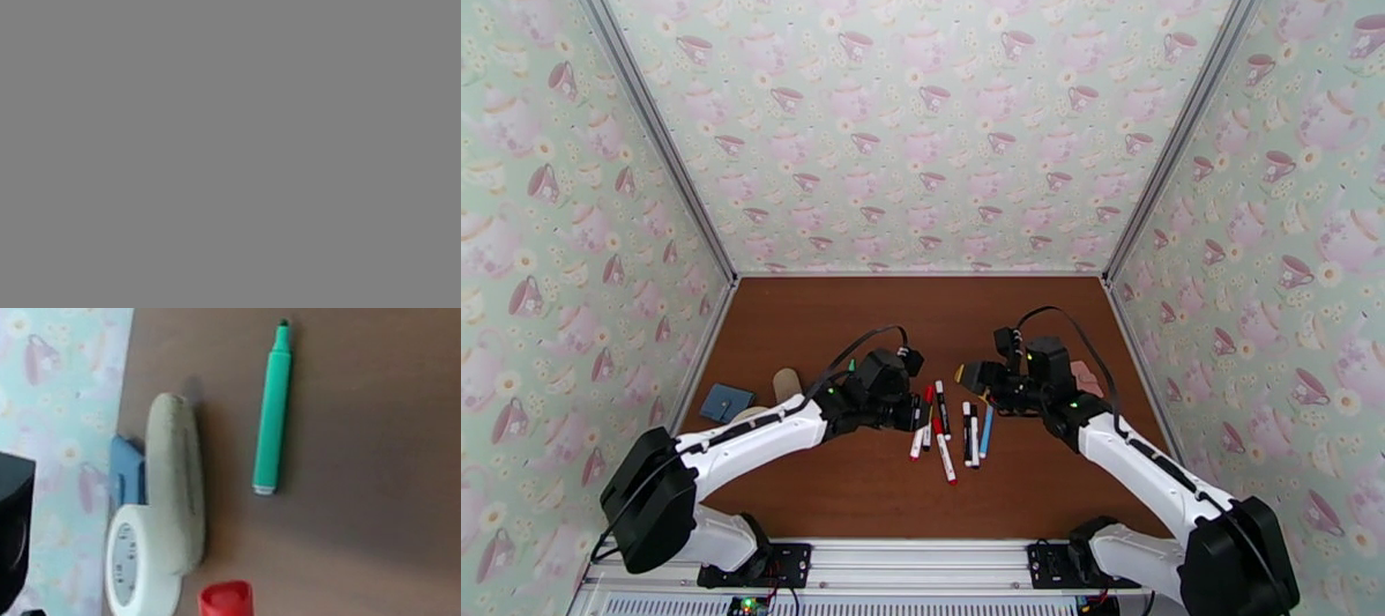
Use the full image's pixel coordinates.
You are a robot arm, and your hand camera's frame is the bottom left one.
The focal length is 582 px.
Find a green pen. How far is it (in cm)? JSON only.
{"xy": [272, 407], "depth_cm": 39.4}
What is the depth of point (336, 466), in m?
0.352
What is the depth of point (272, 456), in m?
0.393
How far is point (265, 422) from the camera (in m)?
0.395
